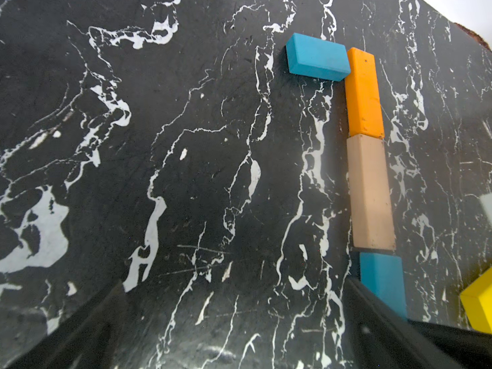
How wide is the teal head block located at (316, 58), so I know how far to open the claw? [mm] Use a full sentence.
The teal head block located at (316, 58) has a width of 33 mm.

